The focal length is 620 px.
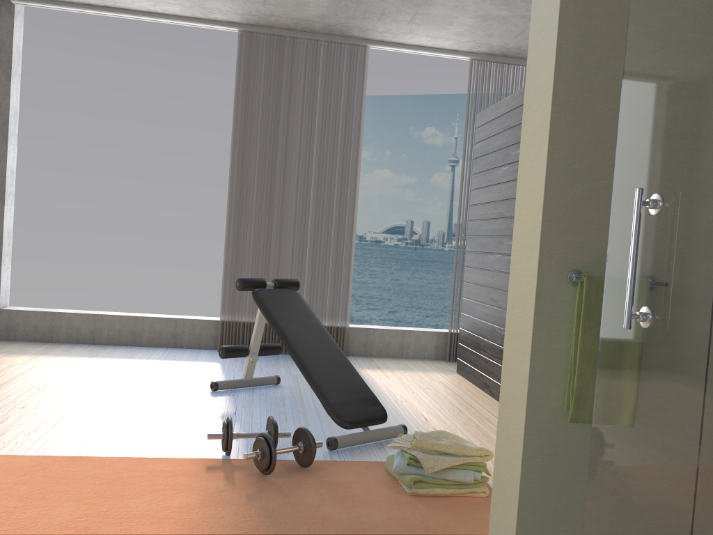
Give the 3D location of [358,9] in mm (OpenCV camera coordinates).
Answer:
(13, -1941, 4646)

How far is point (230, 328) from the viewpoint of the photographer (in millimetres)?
5317

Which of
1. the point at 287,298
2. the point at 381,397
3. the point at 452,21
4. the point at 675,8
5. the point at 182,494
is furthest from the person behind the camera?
the point at 452,21

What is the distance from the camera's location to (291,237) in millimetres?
5335

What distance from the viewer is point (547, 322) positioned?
1.80m

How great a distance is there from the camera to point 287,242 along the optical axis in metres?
5.33

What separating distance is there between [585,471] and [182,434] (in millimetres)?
1990

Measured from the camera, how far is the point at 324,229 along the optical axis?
5384mm

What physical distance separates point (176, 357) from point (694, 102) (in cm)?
439

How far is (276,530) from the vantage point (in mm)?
2125

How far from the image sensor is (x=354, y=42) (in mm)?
5299

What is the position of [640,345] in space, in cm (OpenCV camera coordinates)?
(61, 17, 133)

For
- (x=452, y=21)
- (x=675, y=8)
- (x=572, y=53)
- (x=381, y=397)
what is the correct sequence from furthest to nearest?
(x=452, y=21)
(x=381, y=397)
(x=572, y=53)
(x=675, y=8)

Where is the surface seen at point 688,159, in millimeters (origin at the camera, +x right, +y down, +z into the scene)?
(655, -212, 1216)

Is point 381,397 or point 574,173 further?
point 381,397

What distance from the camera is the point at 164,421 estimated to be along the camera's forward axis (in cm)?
326

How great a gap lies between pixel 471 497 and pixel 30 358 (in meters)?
3.49

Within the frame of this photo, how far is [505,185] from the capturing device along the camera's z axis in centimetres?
436

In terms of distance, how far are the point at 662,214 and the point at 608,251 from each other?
206 millimetres

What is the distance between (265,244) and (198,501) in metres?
3.20

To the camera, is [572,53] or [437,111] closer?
[572,53]

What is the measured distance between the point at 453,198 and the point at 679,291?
33996 millimetres

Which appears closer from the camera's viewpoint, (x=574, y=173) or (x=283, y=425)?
(x=574, y=173)
